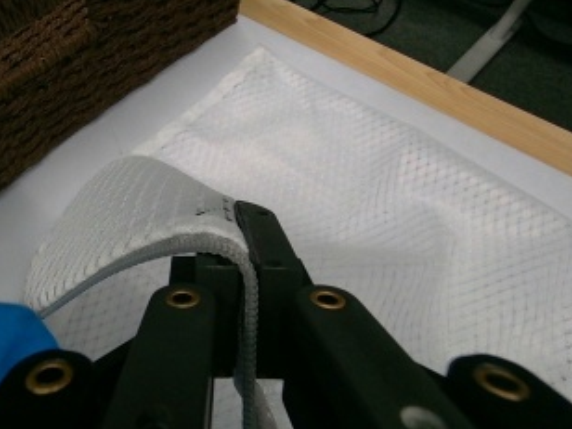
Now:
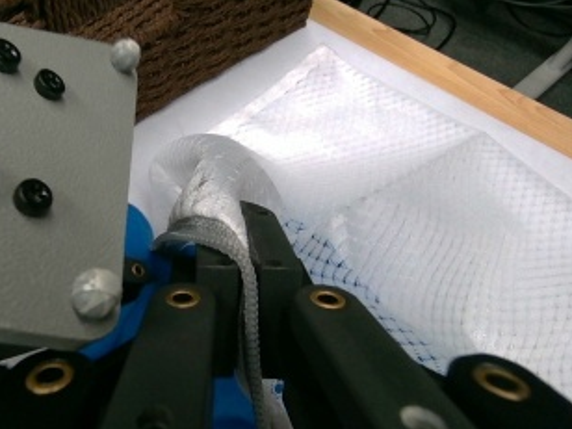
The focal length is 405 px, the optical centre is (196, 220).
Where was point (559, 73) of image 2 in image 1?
[500, 42]
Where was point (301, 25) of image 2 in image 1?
[232, 21]
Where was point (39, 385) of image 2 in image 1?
on the gripper
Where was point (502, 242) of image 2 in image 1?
[442, 239]
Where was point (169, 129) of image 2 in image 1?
[103, 144]
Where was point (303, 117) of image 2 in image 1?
[241, 122]
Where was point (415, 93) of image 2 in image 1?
[353, 88]
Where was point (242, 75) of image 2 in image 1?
[177, 79]
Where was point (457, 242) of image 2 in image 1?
[400, 243]
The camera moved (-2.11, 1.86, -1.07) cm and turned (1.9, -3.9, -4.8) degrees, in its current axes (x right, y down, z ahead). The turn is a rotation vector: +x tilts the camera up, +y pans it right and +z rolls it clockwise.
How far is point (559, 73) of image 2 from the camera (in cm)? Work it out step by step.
Same point in image 1: (500, 42)
Lens distortion: small
Without the rotation = (500, 42) rotated by (-1.9, 3.9, 4.8) degrees = (555, 76)
Parallax in x = 555 - 559 = -4 px, too small to triangulate
Estimated depth ≈ 126.1 cm
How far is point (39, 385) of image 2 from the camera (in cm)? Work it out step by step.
Same point in image 1: it moves with the camera, so can't triangulate
Estimated depth ≈ 5.8 cm
